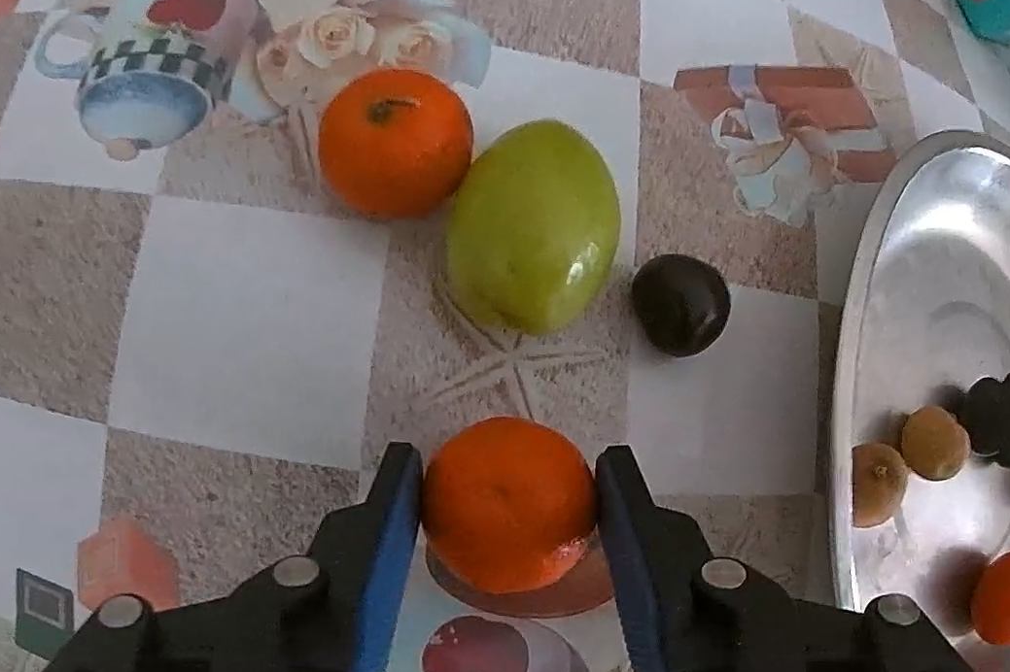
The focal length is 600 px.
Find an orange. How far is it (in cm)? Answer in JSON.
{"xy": [508, 501], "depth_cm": 10.7}
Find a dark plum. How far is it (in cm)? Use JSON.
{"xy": [681, 305], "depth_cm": 14.1}
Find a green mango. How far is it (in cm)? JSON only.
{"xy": [536, 227], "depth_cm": 12.1}
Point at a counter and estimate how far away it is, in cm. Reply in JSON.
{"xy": [239, 300], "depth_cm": 13.8}
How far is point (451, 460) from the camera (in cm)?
11.3
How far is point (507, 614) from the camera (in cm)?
13.5
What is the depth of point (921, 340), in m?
0.180
